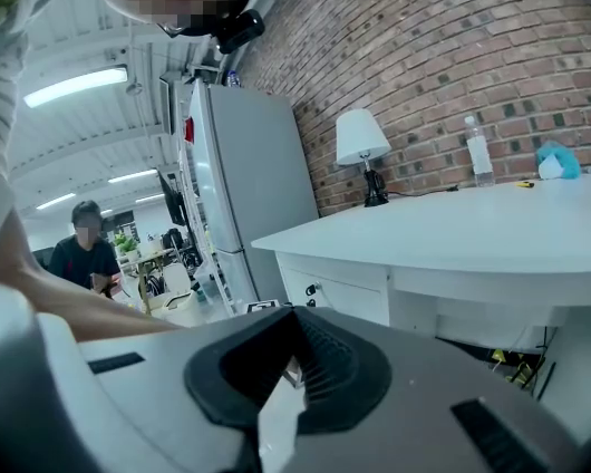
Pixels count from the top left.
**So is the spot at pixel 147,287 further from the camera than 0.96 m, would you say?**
yep

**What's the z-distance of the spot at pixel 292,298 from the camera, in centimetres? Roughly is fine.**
about 50 cm

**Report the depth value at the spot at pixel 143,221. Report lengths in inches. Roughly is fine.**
about 167 in

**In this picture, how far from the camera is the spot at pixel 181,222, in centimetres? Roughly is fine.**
about 215 cm

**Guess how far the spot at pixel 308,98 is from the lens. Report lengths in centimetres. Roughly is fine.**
about 82 cm

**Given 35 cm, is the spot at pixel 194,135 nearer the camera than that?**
nope

